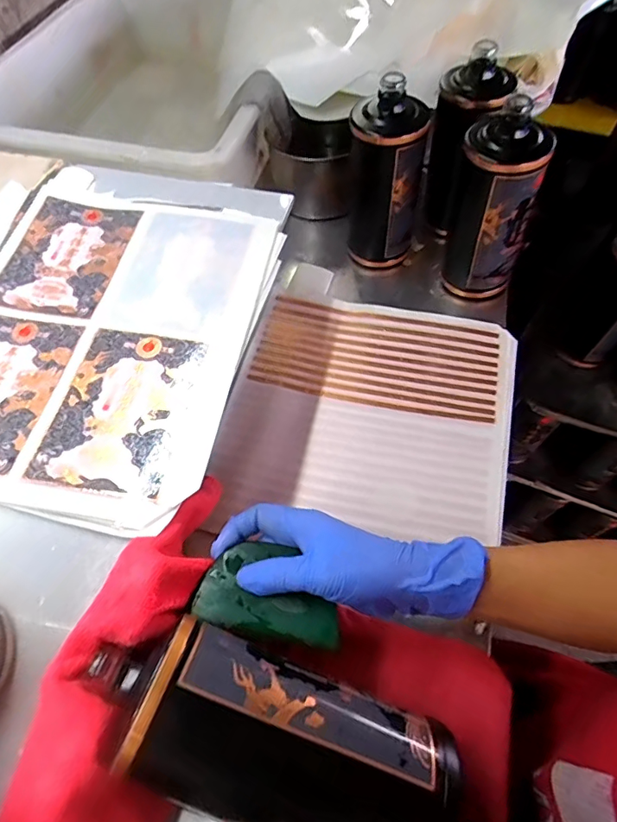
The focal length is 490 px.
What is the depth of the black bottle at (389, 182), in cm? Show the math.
Edges: (399, 72), (368, 268)
Physical size ~ 22.3 cm
Size in pixels = sqrt((399 - 368)**2 + (268 - 72)**2) = 198 px
Depth = focal length * physical size / size in pixels = 490 * 22.3 / 198 = 55.2 cm
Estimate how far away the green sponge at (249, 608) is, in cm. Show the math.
Edges: (192, 601), (339, 629)
Physical size ~ 9.6 cm
Size in pixels = sqrt((339 - 192)**2 + (629 - 601)**2) = 150 px
Depth = focal length * physical size / size in pixels = 490 * 9.6 / 150 = 31.4 cm
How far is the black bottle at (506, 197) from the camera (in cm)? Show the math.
Edges: (525, 95), (458, 297)
Physical size ~ 22.4 cm
Size in pixels = sqrt((525 - 458)**2 + (297 - 95)**2) = 213 px
Depth = focal length * physical size / size in pixels = 490 * 22.4 / 213 = 51.5 cm
